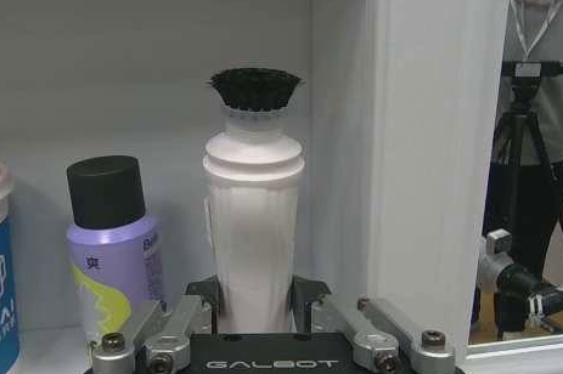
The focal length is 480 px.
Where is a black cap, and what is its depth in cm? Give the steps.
Position in the image: (106, 191)
Endpoints: (70, 198), (141, 186)
Size in the image = sqrt((141 - 70)^2 + (198 - 186)^2) = 72 px
Actual size ≈ 3.3 cm
Distance = focal length * actual size / size in the image = 480 * 3.3 / 72 = 22.0 cm
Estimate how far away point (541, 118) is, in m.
1.614
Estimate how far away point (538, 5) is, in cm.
154.9
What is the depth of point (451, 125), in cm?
17.9
